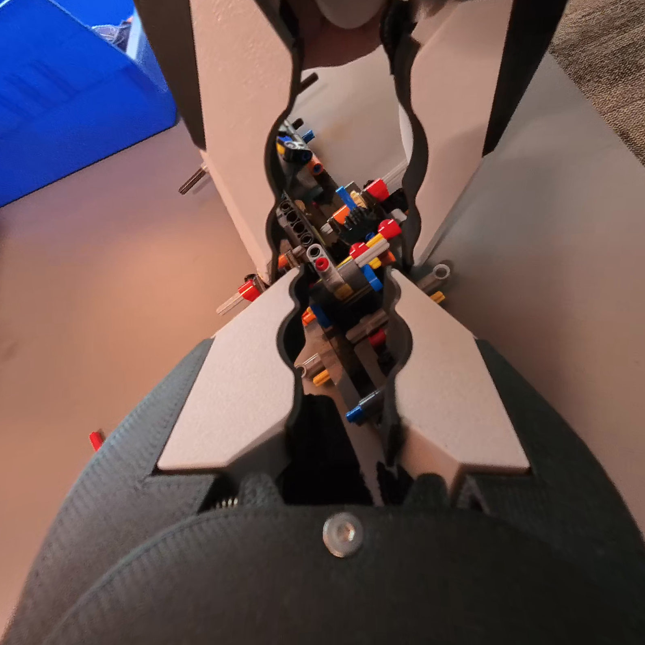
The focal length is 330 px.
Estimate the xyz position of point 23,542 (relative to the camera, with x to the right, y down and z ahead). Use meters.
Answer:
(-0.170, 0.125, 0.209)

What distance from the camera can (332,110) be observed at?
21.2cm

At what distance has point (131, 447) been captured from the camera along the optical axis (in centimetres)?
7.0

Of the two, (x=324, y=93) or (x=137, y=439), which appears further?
(x=324, y=93)

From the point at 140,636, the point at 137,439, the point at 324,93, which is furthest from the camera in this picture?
the point at 324,93

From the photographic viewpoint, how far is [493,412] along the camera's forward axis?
71mm

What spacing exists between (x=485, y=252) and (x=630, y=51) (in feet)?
4.353

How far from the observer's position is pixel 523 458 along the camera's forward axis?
0.062 m

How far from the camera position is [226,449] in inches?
2.66

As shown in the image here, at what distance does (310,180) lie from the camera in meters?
0.183

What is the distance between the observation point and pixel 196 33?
0.264 feet

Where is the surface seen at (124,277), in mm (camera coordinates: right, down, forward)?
(-140, -33, 244)

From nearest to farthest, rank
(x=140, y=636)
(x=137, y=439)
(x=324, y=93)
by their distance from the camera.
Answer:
(x=140, y=636)
(x=137, y=439)
(x=324, y=93)

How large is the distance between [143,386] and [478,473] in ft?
0.655

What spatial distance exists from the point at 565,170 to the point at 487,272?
0.061m

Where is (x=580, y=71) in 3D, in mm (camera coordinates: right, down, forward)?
(786, -764, 896)

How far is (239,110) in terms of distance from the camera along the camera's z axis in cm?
9.3

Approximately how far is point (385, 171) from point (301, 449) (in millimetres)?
161

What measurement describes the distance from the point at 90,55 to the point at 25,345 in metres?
0.209

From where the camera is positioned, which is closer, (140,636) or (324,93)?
(140,636)

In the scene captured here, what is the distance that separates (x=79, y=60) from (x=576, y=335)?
1.073 feet

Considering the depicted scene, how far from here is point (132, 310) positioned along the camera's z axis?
231 mm

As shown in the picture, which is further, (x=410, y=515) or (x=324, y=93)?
(x=324, y=93)
